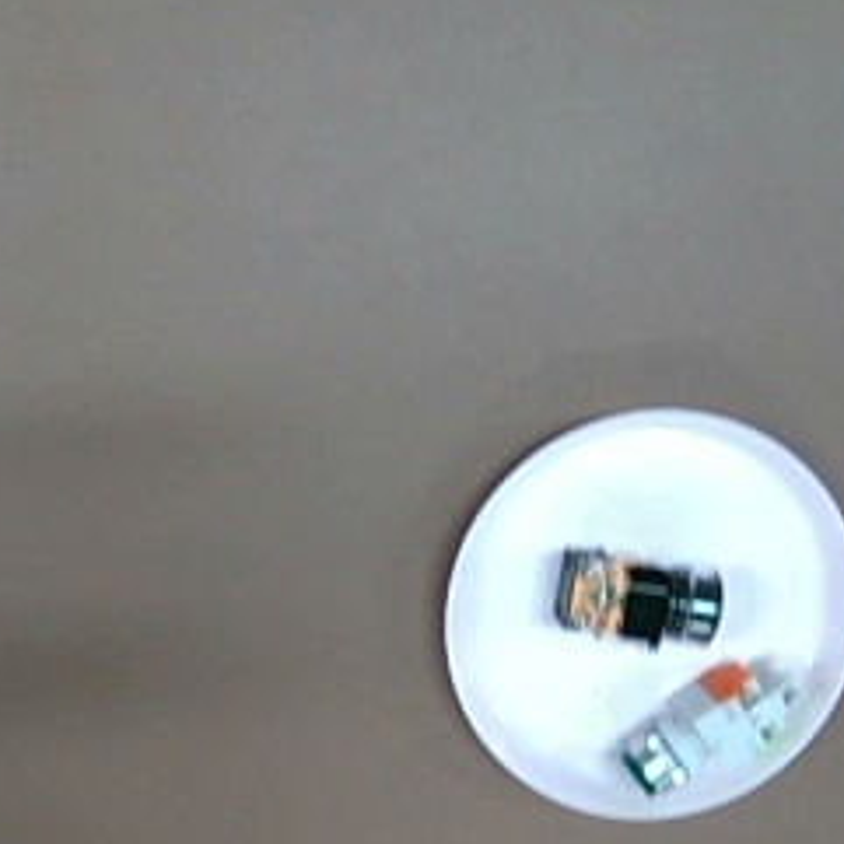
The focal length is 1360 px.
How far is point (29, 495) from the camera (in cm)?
59.7
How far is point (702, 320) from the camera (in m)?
0.587
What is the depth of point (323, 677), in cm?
61.6
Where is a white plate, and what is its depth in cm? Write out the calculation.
Position in the image: (681, 488)
Edge pixels: (653, 411), (653, 817)
Size in the image = 817 − 411 = 406 px
Actual size ≈ 18.3 cm
Distance = focal length × actual size / size in the image = 1360 × 18.3 / 406 = 61.3 cm
